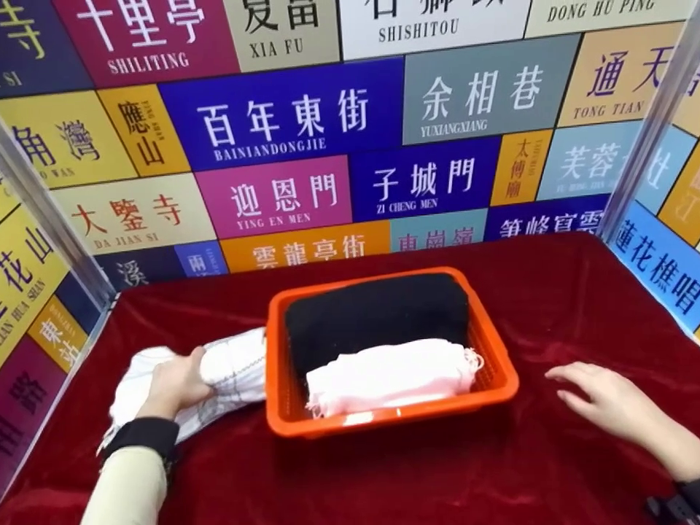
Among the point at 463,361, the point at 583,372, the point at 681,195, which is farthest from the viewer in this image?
the point at 681,195

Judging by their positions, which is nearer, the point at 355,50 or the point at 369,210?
the point at 355,50

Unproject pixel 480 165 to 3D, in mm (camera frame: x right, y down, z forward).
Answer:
(275, -204, 814)

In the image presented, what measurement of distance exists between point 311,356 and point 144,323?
0.45 m

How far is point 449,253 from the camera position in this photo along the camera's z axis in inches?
35.70

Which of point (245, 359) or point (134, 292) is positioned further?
point (134, 292)

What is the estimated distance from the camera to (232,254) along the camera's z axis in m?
0.90

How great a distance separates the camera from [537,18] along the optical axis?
63.7 cm

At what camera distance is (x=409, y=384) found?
19.84 inches

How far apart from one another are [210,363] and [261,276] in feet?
1.08

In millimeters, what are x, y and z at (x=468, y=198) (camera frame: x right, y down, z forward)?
(262, -141, 858)

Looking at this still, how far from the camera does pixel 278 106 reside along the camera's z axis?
0.69 m

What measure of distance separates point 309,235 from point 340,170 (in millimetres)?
175

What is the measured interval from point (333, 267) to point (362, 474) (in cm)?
46.5

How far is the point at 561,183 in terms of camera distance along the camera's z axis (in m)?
0.86

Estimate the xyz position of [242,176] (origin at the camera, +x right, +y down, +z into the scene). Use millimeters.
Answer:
(-219, -174, 780)

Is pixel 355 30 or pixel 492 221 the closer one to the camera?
pixel 355 30

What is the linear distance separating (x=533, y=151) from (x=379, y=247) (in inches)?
15.09

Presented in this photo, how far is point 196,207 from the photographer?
0.81 m

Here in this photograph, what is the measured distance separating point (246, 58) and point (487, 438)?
0.70 metres

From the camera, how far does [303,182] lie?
2.629 feet

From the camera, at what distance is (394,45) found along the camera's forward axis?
63.5 cm

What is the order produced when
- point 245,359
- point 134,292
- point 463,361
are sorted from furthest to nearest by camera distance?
point 134,292, point 245,359, point 463,361
